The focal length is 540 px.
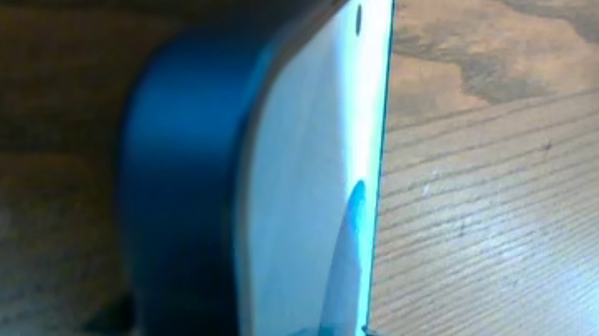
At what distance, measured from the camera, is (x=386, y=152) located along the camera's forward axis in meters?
0.117

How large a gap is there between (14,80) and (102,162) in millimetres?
16

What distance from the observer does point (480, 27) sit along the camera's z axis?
11.9cm

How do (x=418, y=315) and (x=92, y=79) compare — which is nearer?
(x=92, y=79)

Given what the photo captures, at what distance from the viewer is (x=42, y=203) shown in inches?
3.03

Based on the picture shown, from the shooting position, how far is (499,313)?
0.602ft

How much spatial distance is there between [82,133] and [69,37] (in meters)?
0.013

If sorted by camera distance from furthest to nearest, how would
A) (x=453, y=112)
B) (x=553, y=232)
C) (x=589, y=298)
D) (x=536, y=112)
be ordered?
(x=589, y=298), (x=553, y=232), (x=536, y=112), (x=453, y=112)

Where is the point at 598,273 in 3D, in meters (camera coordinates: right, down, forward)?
(0.129, 0.046, 0.227)

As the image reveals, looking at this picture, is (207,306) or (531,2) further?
(531,2)

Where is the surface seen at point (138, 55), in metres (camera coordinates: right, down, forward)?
(-0.023, -0.016, 0.077)

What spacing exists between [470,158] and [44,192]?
99 mm

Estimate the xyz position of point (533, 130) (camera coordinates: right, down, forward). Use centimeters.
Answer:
(6.6, -1.0, 14.9)

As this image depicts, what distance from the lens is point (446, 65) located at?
0.117 metres

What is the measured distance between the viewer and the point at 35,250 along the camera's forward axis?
79mm

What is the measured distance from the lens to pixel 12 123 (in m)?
0.071

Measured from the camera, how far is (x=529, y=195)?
0.163m

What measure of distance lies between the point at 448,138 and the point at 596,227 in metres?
0.115

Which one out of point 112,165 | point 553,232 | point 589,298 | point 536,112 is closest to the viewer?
point 112,165

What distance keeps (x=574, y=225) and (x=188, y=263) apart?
0.175 m

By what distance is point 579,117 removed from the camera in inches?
6.38

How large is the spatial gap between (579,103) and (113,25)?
13.8 centimetres

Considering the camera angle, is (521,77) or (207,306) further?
(521,77)
